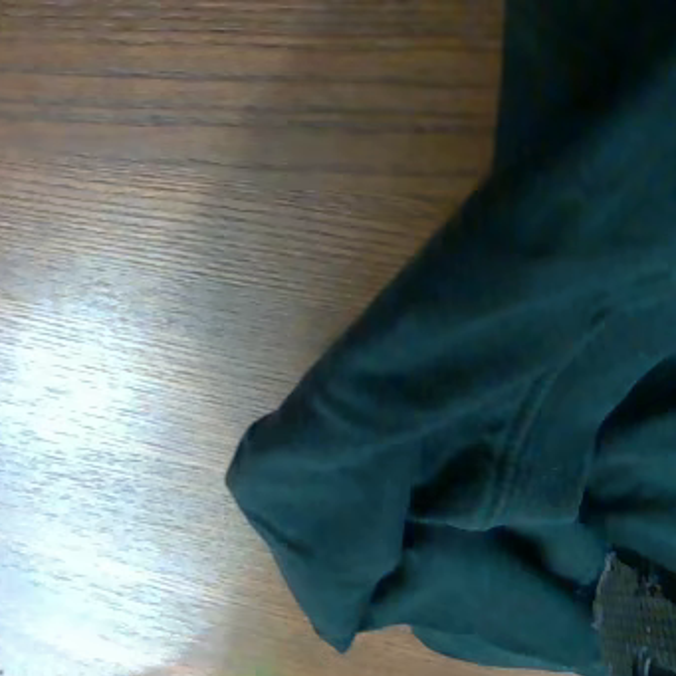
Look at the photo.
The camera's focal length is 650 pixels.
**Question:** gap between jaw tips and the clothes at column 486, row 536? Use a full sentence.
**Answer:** The Euclidean distance from the gripper fingertips to the clothes at column 486, row 536 is 11.6 cm.

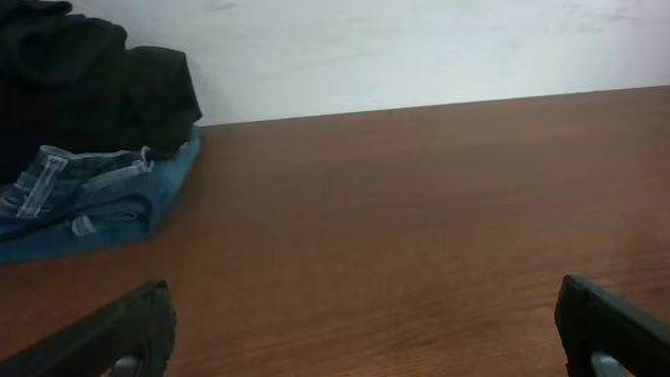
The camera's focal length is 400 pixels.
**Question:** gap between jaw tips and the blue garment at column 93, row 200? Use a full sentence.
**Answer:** The Euclidean distance from the gripper fingertips to the blue garment is 36.7 cm.

